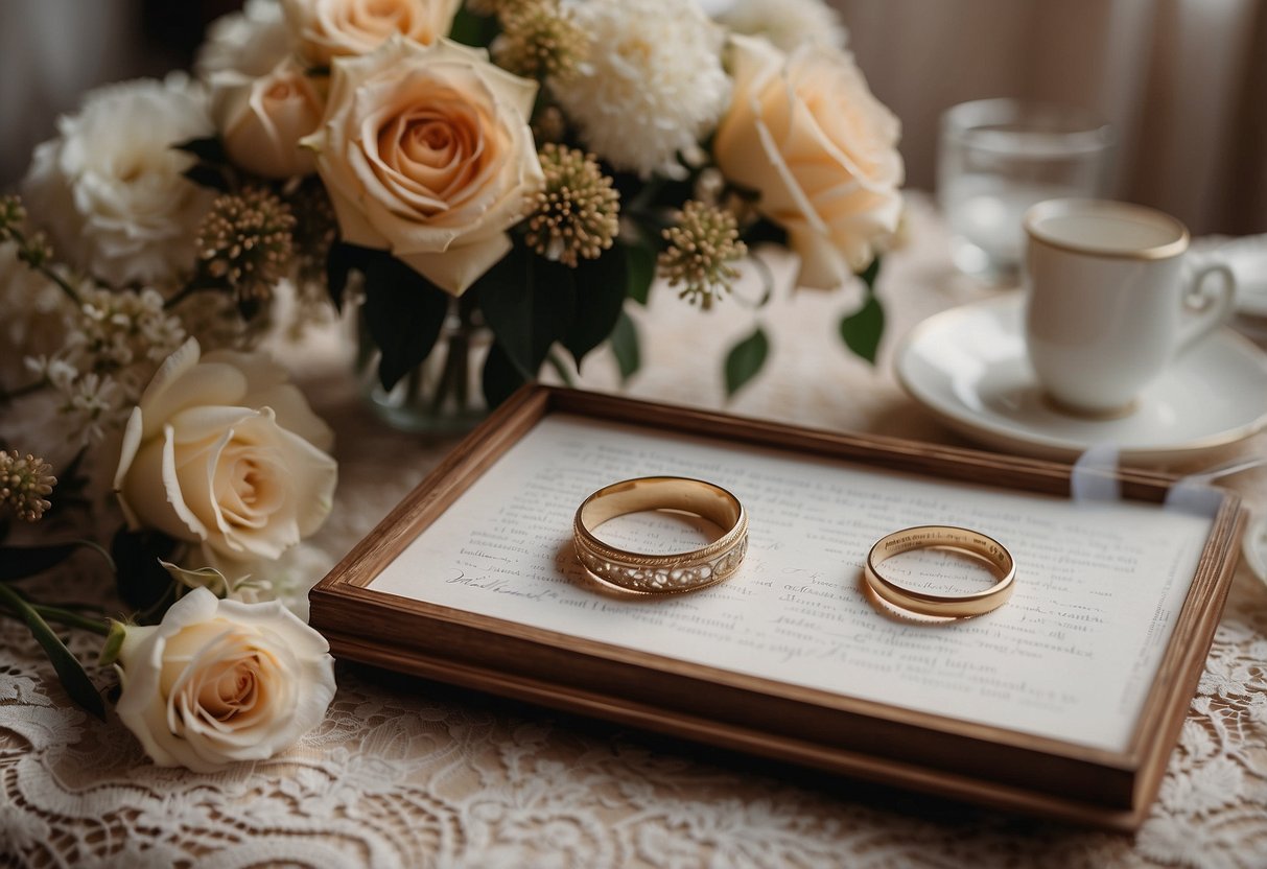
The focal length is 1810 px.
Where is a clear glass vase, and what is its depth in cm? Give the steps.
Pixel: (432, 379)
Endpoints: (369, 404), (491, 345)
Span in pixels = sqrt((491 - 369)**2 + (404 - 345)**2) = 136 px
Actual span ~ 3.8 cm
Distance from the camera = focal length * actual span / span in pixels = 1810 * 3.8 / 136 = 50.6 cm
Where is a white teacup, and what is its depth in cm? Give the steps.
Pixel: (1112, 301)
Endpoints: (1100, 415), (1120, 204)
Span in pixels = sqrt((1120 - 1100)**2 + (415 - 204)**2) = 212 px
Actual span ~ 5.5 cm
Distance from the camera = focal length * actual span / span in pixels = 1810 * 5.5 / 212 = 47.0 cm
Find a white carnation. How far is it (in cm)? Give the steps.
Pixel: (124, 183)
Endpoints: (99, 277), (149, 78)
Span in pixels = sqrt((149 - 99)**2 + (277 - 78)**2) = 205 px
Actual span ~ 5.3 cm
Distance from the camera = focal length * actual span / span in pixels = 1810 * 5.3 / 205 = 46.8 cm
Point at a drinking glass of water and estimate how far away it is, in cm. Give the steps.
Pixel: (1012, 174)
Endpoints: (951, 242), (1075, 108)
Span in pixels = sqrt((1075 - 951)**2 + (242 - 108)**2) = 183 px
Actual span ~ 6.3 cm
Distance from the camera = focal length * actual span / span in pixels = 1810 * 6.3 / 183 = 62.3 cm
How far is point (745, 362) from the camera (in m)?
0.51
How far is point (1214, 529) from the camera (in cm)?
40.9
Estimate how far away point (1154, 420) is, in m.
0.49
